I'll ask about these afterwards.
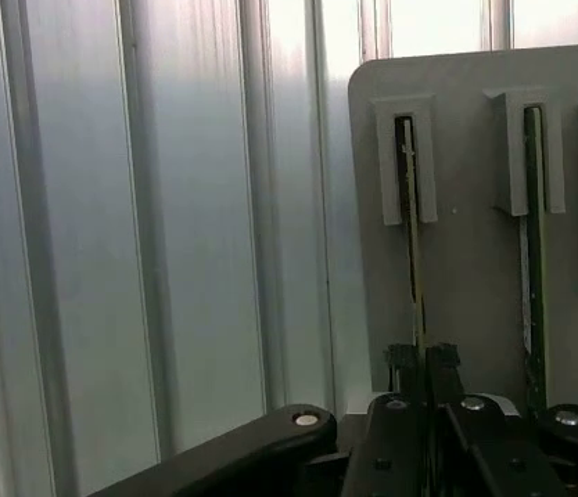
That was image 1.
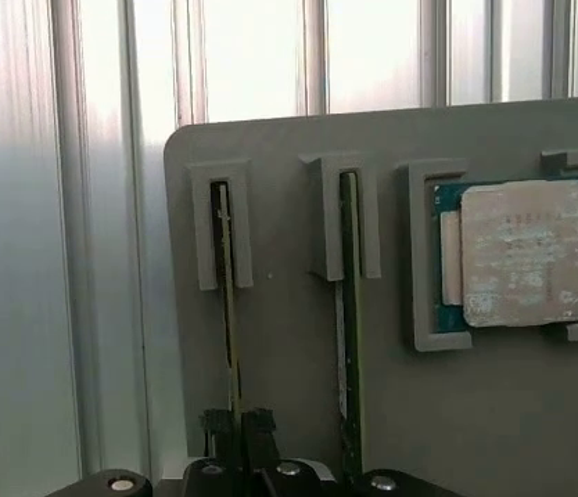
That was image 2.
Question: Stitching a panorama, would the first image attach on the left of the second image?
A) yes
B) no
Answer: A)

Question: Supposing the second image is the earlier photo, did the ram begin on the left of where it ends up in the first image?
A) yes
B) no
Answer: A)

